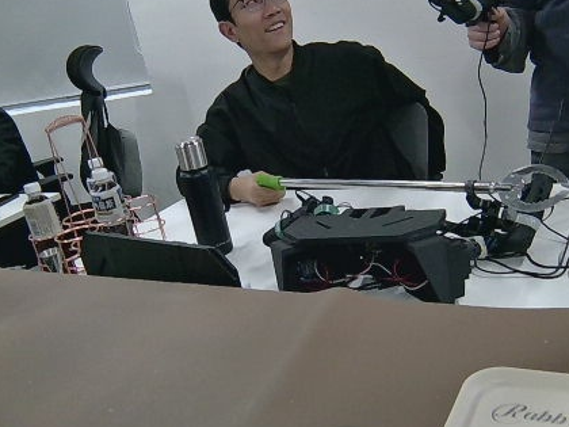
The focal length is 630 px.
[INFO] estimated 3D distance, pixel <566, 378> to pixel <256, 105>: 129 cm
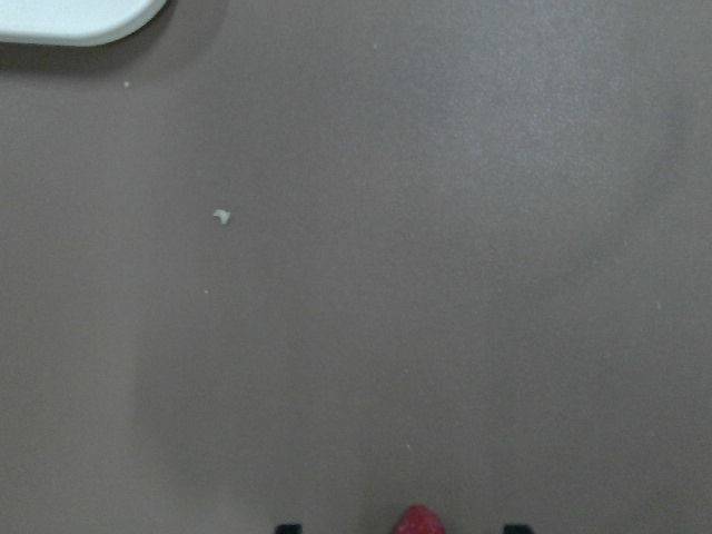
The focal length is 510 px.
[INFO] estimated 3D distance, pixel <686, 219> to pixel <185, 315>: 17 cm
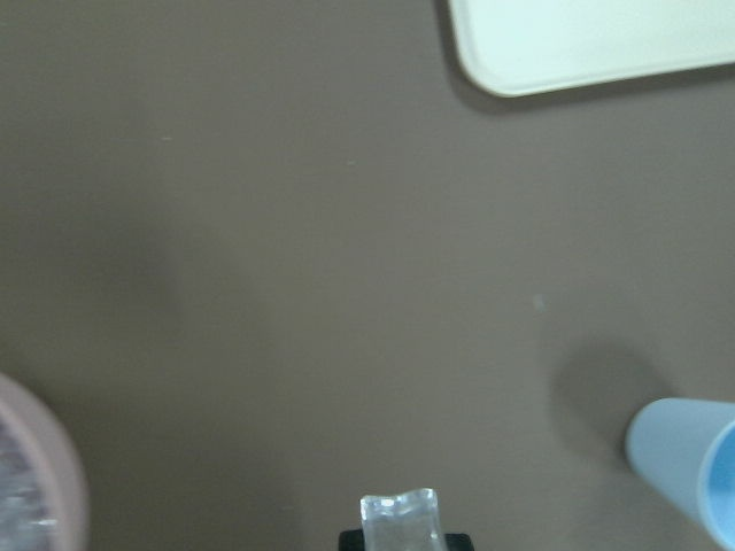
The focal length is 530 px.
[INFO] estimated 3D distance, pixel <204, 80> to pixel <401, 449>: 26 cm
